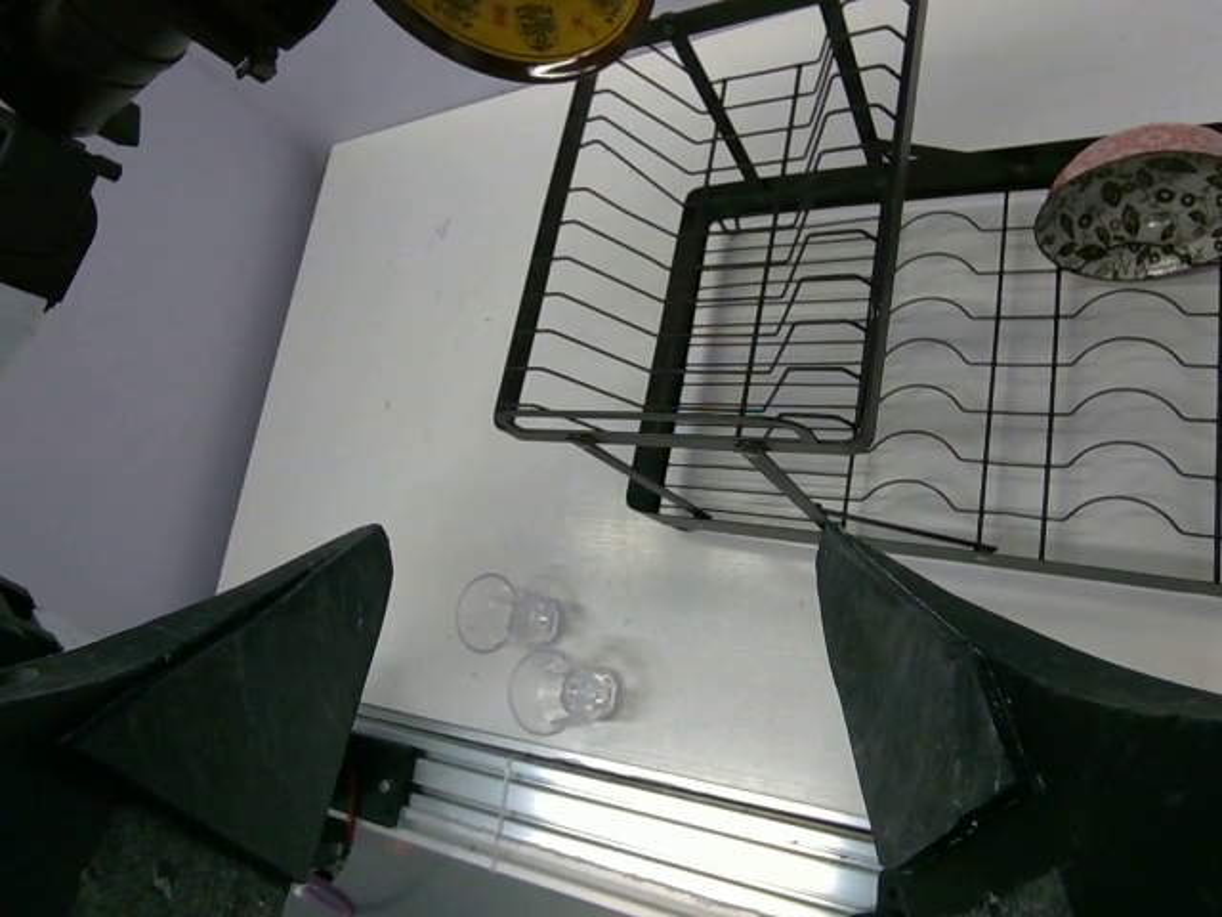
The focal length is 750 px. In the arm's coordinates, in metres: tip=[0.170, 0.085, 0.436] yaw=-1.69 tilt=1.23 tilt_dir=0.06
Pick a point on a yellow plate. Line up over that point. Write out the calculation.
Yellow plate: pixel (520, 39)
Going straight down, the gripper lands at: (920, 652)
Error right in the image ≈ -0.104 m
Error up in the image ≈ 0.275 m
Image right, in the arm's axes = (cos(yaw), sin(yaw)) = (cos(-1.69), sin(-1.69)) = (-0.119, -0.993)
Image up, in the arm's axes = (-sin(yaw), cos(yaw)) = (0.993, -0.119)
Move = error right × image right + error up × image up = -0.104 × (-0.119, -0.993) + 0.275 × (0.993, -0.119) = (0.285, 0.071) m
Goal = tip + move = (0.170, 0.085) + (0.285, 0.071) = (0.455, 0.156) m
Length of the move = √(0.285² + 0.071²) = 0.294 m
Lined up before the move (within 0.02 m)? 0.294 ≥ 0.02, so no
